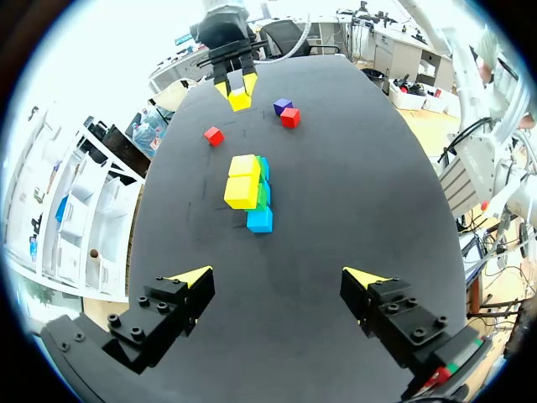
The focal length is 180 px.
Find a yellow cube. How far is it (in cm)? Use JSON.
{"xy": [241, 188], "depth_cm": 19.9}
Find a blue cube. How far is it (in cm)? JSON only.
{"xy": [260, 220], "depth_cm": 24.1}
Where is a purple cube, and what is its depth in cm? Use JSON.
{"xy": [282, 102], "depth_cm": 34.6}
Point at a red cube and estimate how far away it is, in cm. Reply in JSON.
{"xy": [289, 117], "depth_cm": 32.2}
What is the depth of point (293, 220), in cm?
26.4
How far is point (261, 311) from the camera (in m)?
0.22
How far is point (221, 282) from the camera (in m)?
0.24
